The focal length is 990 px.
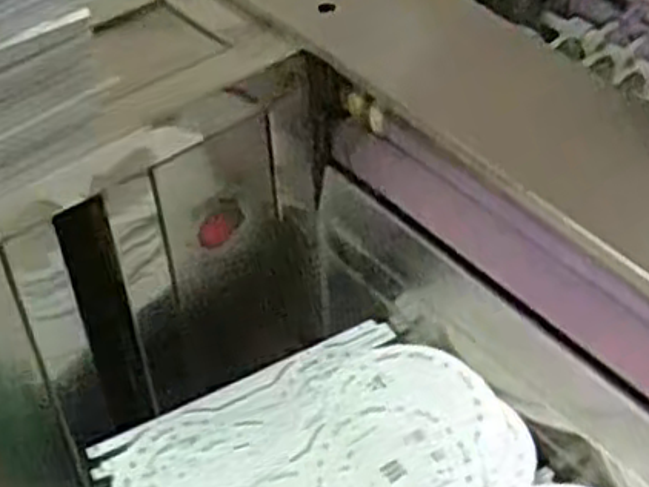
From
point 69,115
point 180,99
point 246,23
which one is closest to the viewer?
point 69,115

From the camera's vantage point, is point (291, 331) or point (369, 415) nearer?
point (369, 415)

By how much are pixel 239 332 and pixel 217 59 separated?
21.5cm

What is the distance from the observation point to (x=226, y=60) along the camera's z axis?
1.854 feet

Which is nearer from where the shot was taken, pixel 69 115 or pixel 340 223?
pixel 69 115

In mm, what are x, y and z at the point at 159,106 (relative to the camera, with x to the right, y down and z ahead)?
(-93, -77, 550)

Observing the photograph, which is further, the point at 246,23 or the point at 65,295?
the point at 65,295

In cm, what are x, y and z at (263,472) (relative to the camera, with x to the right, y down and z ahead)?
(-3.4, 12.7, 56.5)

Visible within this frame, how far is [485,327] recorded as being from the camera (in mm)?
630

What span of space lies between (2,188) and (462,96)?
0.309 metres

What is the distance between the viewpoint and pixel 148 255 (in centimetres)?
70.5

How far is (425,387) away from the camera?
59.7cm

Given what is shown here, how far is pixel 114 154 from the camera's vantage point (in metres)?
0.529

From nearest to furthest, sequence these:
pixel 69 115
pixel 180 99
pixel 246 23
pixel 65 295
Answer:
pixel 69 115
pixel 180 99
pixel 246 23
pixel 65 295

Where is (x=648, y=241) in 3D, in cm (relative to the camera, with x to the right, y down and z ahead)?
(21.2, -0.2, 65.4)

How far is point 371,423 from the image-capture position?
584 millimetres

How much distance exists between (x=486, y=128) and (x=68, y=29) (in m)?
0.311

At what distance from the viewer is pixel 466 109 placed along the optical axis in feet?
2.143

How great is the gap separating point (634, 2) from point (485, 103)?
0.476 ft

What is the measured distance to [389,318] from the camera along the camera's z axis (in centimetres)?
67.2

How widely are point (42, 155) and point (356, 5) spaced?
0.733 feet

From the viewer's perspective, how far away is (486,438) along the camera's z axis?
577 millimetres

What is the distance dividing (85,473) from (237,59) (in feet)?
0.876
